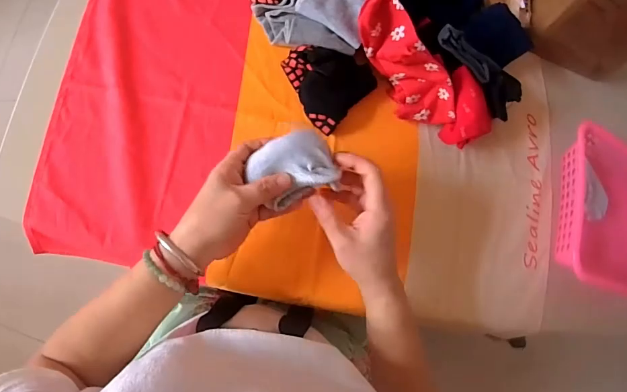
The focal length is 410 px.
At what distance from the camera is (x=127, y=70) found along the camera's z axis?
445mm

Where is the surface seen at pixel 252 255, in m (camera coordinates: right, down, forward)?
(-0.065, 0.064, 0.439)

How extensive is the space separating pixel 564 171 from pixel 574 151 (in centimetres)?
3.5

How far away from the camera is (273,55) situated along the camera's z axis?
1.606ft

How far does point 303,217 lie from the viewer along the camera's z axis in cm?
45.9

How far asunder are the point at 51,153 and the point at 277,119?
276 millimetres

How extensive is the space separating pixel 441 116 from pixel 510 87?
102mm

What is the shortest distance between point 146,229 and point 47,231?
0.121 meters

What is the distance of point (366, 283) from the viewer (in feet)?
1.264

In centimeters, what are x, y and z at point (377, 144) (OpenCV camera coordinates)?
(7.9, -6.1, 49.4)

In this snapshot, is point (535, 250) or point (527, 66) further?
point (527, 66)

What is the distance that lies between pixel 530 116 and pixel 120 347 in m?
0.614

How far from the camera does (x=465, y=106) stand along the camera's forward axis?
471mm

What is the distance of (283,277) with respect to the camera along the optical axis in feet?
1.456

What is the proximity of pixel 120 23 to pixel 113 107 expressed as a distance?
0.397 feet

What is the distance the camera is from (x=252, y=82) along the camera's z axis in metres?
0.480

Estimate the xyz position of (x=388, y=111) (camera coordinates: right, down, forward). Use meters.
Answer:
(0.097, -0.102, 0.505)

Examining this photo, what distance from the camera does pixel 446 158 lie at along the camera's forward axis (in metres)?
0.514

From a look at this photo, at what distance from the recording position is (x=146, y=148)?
17.19 inches
